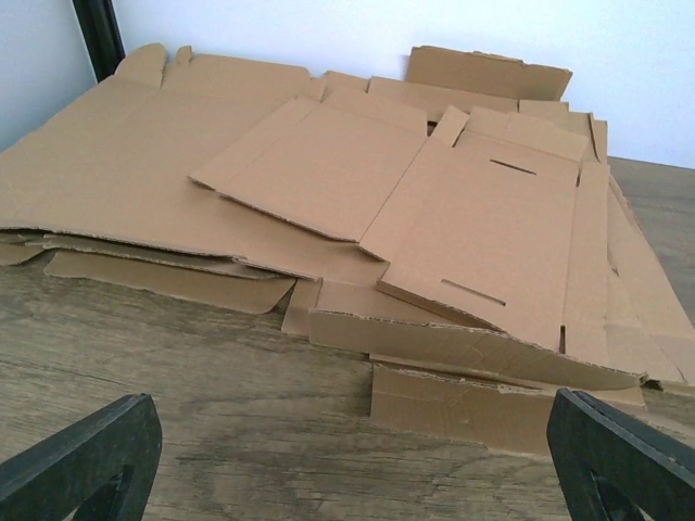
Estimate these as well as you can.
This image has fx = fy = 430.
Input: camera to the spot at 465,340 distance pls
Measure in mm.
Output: 222 mm
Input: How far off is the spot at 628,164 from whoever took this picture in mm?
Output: 508 mm
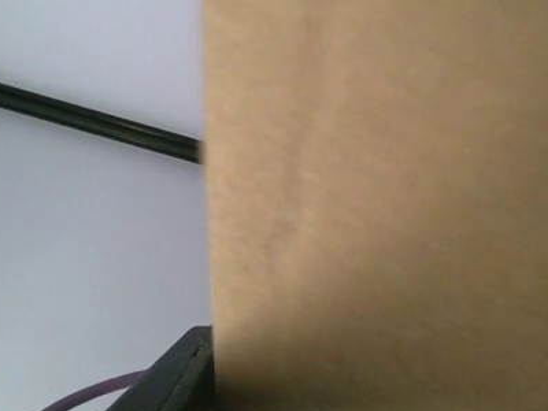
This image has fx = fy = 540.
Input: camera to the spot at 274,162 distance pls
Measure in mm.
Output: 64 mm
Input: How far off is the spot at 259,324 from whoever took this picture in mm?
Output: 74 mm
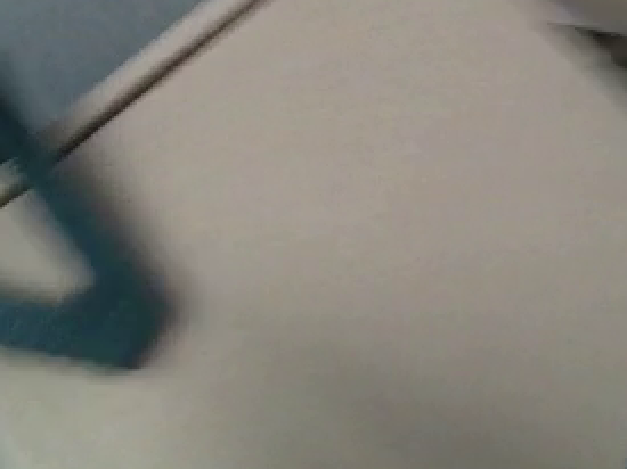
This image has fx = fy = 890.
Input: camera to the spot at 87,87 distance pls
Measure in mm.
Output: 370 mm
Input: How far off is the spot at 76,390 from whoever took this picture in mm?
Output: 159 mm
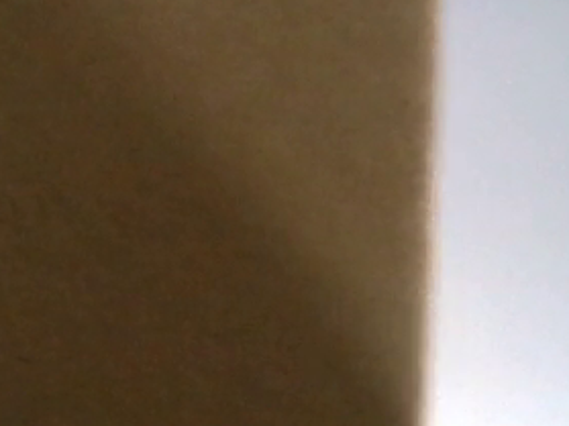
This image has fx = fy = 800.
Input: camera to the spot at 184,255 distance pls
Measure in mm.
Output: 53 mm
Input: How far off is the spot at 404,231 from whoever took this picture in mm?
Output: 54 mm
